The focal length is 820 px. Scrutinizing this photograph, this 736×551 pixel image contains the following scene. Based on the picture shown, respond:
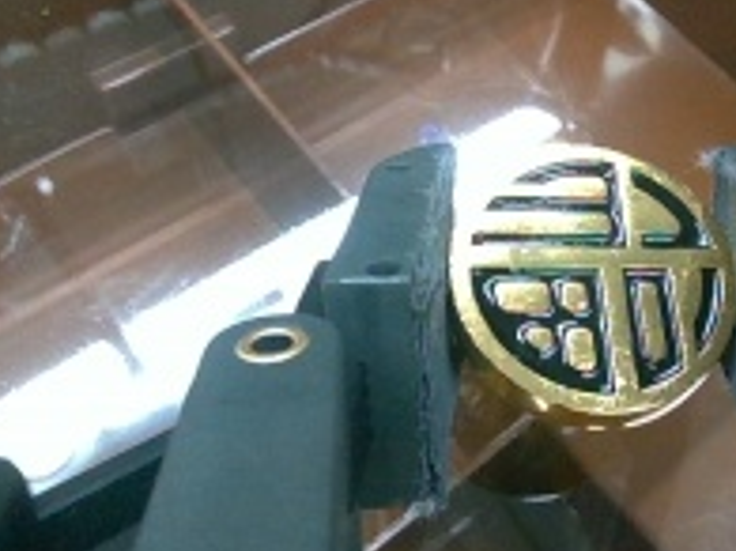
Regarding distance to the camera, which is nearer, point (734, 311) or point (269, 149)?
point (734, 311)

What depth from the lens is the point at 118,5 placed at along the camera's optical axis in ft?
0.599

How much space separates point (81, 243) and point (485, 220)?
0.118 metres

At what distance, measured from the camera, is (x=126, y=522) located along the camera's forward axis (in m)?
0.076

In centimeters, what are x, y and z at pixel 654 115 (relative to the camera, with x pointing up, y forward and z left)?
(4.3, 21.0, -7.7)

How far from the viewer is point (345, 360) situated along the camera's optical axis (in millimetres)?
76

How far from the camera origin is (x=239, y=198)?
20.1cm

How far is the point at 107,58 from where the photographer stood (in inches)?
7.51

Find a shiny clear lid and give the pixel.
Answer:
[205, 77]

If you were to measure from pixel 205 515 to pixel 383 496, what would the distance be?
32 millimetres

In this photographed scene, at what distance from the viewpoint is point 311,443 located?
0.064 m

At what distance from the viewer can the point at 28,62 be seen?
0.596 ft

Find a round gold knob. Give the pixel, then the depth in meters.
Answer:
(594, 281), 0.100 meters

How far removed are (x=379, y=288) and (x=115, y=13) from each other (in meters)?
0.129

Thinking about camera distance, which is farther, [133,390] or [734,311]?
[133,390]

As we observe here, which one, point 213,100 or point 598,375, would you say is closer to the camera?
point 598,375

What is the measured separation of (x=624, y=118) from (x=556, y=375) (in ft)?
0.446

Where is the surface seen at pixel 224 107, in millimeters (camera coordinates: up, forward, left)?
(41, 209, 34)

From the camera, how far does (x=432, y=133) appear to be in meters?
0.210
